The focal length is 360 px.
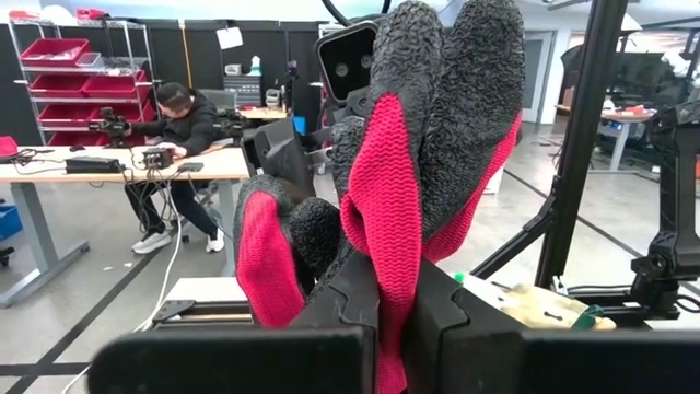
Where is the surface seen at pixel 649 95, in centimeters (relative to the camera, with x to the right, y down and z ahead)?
(391.3, -137.7, 462.7)

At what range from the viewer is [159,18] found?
13.824 feet

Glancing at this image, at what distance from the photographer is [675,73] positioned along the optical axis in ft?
14.565

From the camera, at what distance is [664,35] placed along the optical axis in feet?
15.114

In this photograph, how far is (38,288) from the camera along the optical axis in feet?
7.184

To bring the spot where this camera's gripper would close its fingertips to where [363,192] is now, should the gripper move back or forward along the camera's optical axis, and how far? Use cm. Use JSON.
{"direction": "back", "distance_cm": 2.4}

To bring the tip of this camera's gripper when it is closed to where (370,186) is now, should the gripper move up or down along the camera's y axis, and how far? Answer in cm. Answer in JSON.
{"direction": "up", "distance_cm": 2.2}

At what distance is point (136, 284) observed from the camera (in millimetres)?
2243

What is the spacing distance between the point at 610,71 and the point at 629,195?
431.7 centimetres

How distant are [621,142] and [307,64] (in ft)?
13.696

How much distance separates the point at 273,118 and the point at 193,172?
87.28 inches

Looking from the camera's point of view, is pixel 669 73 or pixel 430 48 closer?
pixel 430 48

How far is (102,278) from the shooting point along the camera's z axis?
2.299 m

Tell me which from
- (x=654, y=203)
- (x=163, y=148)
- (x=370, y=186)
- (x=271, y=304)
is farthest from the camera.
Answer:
(x=654, y=203)

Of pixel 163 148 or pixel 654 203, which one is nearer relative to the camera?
pixel 163 148

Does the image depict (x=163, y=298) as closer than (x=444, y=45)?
No

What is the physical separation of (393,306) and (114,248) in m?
3.180

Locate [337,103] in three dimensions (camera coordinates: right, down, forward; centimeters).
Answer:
(-1.1, -7.0, 25.5)

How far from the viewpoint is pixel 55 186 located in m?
3.825

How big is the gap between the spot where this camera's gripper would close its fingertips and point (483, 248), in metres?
2.819

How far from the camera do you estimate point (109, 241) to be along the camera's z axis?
277.3 cm

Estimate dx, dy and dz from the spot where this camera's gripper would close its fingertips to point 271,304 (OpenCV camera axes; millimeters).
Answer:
(-38, 17, 12)

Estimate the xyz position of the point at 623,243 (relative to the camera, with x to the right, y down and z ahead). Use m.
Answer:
(2.209, 0.354, 2.855)

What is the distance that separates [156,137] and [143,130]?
0.085m

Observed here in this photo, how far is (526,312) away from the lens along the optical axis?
55.3cm

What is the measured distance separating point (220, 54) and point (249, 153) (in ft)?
15.623

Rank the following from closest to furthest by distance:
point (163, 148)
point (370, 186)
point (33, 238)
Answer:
1. point (370, 186)
2. point (163, 148)
3. point (33, 238)
